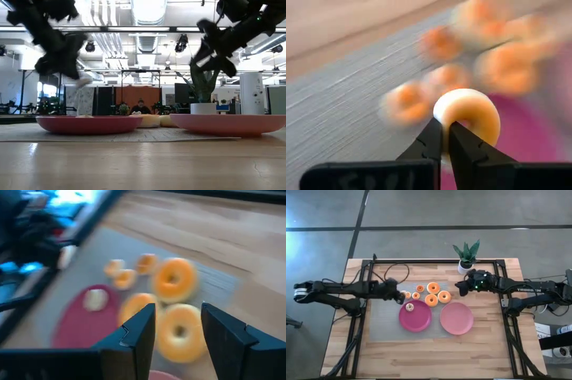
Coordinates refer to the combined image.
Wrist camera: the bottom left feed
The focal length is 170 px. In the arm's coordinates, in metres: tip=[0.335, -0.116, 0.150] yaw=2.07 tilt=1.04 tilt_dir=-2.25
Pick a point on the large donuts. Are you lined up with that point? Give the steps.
Large donuts: pixel (173, 280)
Where the gripper would land, going straight down: (240, 353)
Offset right in the picture ~ -0.075 m
Offset up in the picture ~ 0.119 m
Picture right, in the arm's axes = (cos(yaw), sin(yaw)) = (cos(2.07), sin(2.07)) = (-0.479, 0.878)
Picture up, in the arm's axes = (-sin(yaw), cos(yaw)) = (-0.878, -0.479)
Move = offset right * picture right + offset up * picture up = -0.075 * (-0.479, 0.878) + 0.119 * (-0.878, -0.479) = (-0.069, -0.123) m
Goal = tip + move = (0.335, -0.116) + (-0.069, -0.123) = (0.266, -0.239) m
Length of the move = sqrt((-0.069)**2 + (-0.123)**2) = 0.141 m
Lined up (within 0.02 m)? 0.141 >= 0.02, so no
